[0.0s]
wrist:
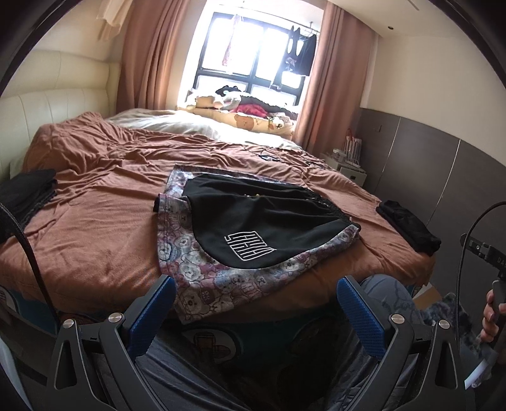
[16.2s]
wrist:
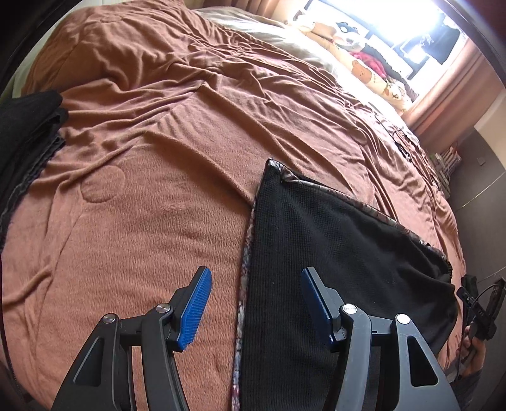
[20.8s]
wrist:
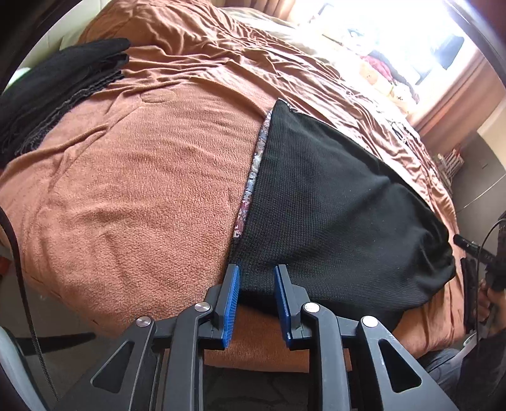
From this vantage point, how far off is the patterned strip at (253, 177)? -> The camera sees the patterned strip at (253, 177) at a depth of 20 cm.
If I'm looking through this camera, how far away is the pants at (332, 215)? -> The depth of the pants at (332, 215) is 20 cm.
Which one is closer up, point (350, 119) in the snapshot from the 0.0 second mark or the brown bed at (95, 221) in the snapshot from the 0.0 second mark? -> Of the two, point (350, 119) in the snapshot from the 0.0 second mark and the brown bed at (95, 221) in the snapshot from the 0.0 second mark, the one nearest the camera is the brown bed at (95, 221) in the snapshot from the 0.0 second mark.
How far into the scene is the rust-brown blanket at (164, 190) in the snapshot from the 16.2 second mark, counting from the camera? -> The distance from the camera to the rust-brown blanket at (164, 190) in the snapshot from the 16.2 second mark comes out to 18 cm.
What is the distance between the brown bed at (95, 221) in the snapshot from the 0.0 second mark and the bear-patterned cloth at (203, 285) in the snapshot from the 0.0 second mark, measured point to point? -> The straight-line distance between the brown bed at (95, 221) in the snapshot from the 0.0 second mark and the bear-patterned cloth at (203, 285) in the snapshot from the 0.0 second mark is 28 cm.
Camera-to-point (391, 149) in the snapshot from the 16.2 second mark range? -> Looking through the camera, point (391, 149) in the snapshot from the 16.2 second mark is about 44 cm away.
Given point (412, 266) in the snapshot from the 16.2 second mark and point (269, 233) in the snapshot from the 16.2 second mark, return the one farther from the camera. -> In terms of distance to the camera, between point (412, 266) in the snapshot from the 16.2 second mark and point (269, 233) in the snapshot from the 16.2 second mark the larger belongs to point (412, 266) in the snapshot from the 16.2 second mark.
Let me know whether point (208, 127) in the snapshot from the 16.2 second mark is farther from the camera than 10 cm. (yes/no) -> Yes
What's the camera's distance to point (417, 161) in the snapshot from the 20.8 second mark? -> The depth of point (417, 161) in the snapshot from the 20.8 second mark is 52 cm.
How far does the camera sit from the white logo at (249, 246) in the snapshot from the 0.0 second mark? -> The white logo at (249, 246) in the snapshot from the 0.0 second mark is at a depth of 35 cm.
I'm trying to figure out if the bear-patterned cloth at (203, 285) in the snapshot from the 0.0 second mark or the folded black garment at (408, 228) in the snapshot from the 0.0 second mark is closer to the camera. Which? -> Measured from the camera, the closer of the bear-patterned cloth at (203, 285) in the snapshot from the 0.0 second mark and the folded black garment at (408, 228) in the snapshot from the 0.0 second mark is the bear-patterned cloth.
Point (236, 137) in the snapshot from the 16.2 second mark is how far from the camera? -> The picture puts point (236, 137) in the snapshot from the 16.2 second mark at a depth of 26 cm.
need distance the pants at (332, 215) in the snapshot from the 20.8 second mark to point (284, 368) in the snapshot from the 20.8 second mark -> From the pants at (332, 215) in the snapshot from the 20.8 second mark to point (284, 368) in the snapshot from the 20.8 second mark it is 16 cm.
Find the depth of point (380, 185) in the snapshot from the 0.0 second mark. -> Point (380, 185) in the snapshot from the 0.0 second mark is at a depth of 163 cm.
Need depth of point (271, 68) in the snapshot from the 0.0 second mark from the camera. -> The distance from the camera to point (271, 68) in the snapshot from the 0.0 second mark comes out to 210 cm.
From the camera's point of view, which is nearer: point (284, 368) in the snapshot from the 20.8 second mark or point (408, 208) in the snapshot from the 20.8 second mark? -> Looking at point (284, 368) in the snapshot from the 20.8 second mark and point (408, 208) in the snapshot from the 20.8 second mark, what sits nearer the lens is point (284, 368) in the snapshot from the 20.8 second mark.
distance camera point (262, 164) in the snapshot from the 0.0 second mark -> The picture puts point (262, 164) in the snapshot from the 0.0 second mark at a depth of 81 cm.
